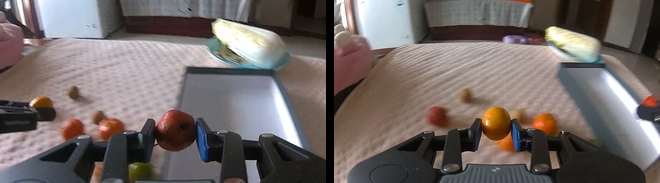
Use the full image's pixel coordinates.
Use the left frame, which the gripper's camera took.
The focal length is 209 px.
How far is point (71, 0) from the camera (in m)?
1.763
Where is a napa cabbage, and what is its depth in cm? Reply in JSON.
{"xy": [249, 43], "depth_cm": 43.4}
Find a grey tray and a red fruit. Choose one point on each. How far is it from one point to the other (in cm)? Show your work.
Grey tray: pixel (238, 96), depth ≈ 36.6 cm
Red fruit: pixel (175, 129), depth ≈ 12.5 cm
Difference in the image plane ≈ 11.7 cm
Depth difference = 36.6 − 12.5 = 24.1 cm
Total distance = √(difference in the image plane² + depth difference²) = √(11.7² + 24.1²) = 26.8 cm
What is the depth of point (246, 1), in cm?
156.9
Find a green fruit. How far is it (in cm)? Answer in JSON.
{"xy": [141, 171], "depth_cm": 21.9}
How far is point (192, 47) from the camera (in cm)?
56.4
